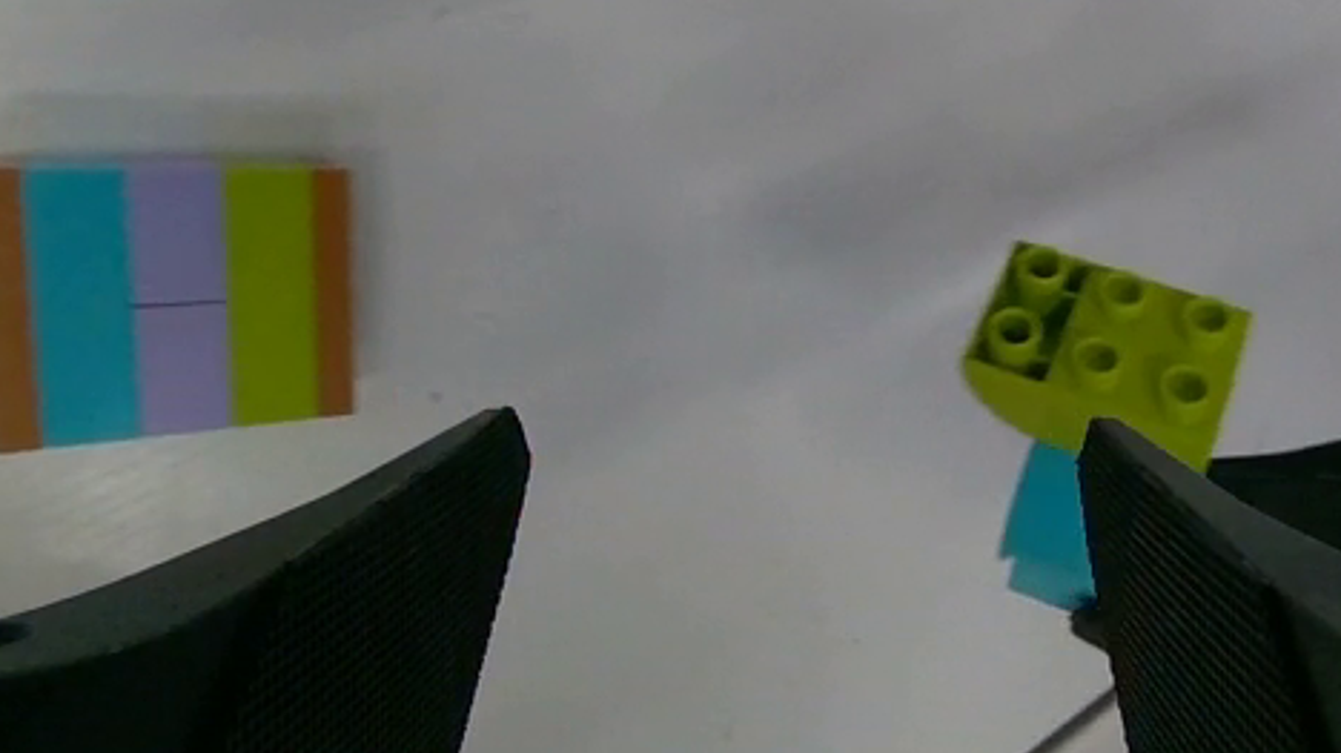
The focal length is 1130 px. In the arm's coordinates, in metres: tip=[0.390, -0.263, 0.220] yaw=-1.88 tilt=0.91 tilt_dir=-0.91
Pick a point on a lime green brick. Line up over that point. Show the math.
Lime green brick: at (267, 196)
Going straight down, the gripper lands at: (390, 249)
Offset right in the picture ≈ -0.034 m
Offset up in the picture ≈ 0.018 m
Picture right, in the arm's axes = (cos(yaw), sin(yaw)) = (cos(-1.88), sin(-1.88)) = (-0.304, -0.953)
Picture up, in the arm's axes = (-sin(yaw), cos(yaw)) = (0.953, -0.304)
Move = offset right × picture right + offset up × picture up = -0.034 × (-0.304, -0.953) + 0.018 × (0.953, -0.304) = (0.027, 0.027) m
Goal = tip + move = (0.390, -0.263) + (0.027, 0.027) = (0.417, -0.236) m
Length of the move = √(0.027² + 0.027²) = 0.038 m
Lined up to begin with (within 0.02 m)? 0.038 ≥ 0.02, so no
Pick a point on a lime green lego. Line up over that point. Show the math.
Lime green lego: at (1078, 345)
Going straight down, the gripper lands at: (390, 249)
Offset right in the picture ≈ 0.074 m
Offset up in the picture ≈ -0.001 m
Picture right, in the arm's axes = (cos(yaw), sin(yaw)) = (cos(-1.88), sin(-1.88)) = (-0.304, -0.953)
Picture up, in the arm's axes = (-sin(yaw), cos(yaw)) = (0.953, -0.304)
Move = offset right × picture right + offset up × picture up = 0.074 × (-0.304, -0.953) + (-0.001) × (0.953, -0.304) = (-0.023, -0.070) m
Goal = tip + move = (0.390, -0.263) + (-0.023, -0.070) = (0.367, -0.333) m
Length of the move = √((-0.023)² + (-0.070)²) = 0.074 m
Lined up to begin with (within 0.02 m)? 0.074 ≥ 0.02, so no
